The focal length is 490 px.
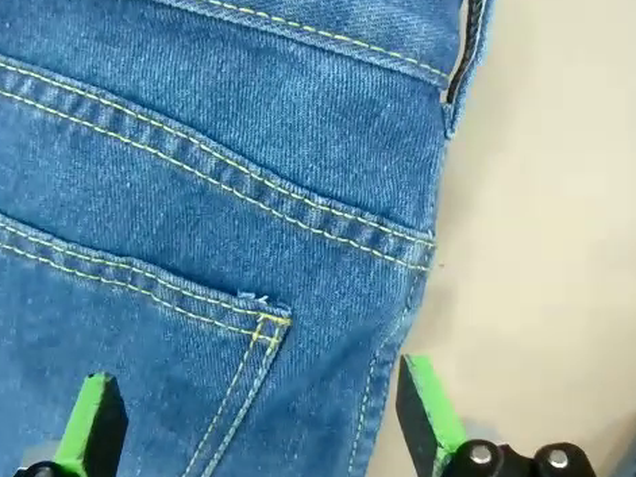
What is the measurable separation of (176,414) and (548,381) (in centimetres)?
15.1

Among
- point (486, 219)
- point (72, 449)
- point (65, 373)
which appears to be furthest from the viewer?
point (486, 219)

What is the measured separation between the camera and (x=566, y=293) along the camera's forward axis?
0.178 meters

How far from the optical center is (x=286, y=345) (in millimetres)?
141

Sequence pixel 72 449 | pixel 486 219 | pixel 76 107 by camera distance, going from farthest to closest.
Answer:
pixel 486 219, pixel 76 107, pixel 72 449

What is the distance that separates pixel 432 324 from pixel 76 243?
12.3 centimetres

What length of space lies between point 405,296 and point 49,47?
0.122 metres

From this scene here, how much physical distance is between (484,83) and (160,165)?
0.349 feet

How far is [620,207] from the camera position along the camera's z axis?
0.561 ft

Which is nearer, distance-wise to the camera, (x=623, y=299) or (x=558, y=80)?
(x=558, y=80)

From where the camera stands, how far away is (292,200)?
0.128 meters

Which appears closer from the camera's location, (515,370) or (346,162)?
(346,162)

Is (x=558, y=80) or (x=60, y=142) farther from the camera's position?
(x=558, y=80)

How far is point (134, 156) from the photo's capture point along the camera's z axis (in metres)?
0.122

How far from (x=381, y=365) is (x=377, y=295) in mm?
26

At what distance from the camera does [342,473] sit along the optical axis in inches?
6.11

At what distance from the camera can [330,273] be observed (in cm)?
13.5

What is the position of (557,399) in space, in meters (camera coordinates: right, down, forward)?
(0.107, 0.070, 0.193)

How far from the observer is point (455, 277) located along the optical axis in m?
0.170

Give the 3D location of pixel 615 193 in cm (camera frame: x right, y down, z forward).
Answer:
(11.8, -1.8, 16.9)

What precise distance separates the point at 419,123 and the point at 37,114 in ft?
0.336

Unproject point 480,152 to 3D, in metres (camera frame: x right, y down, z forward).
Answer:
(0.055, -0.029, 0.158)

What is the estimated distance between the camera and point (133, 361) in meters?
0.141
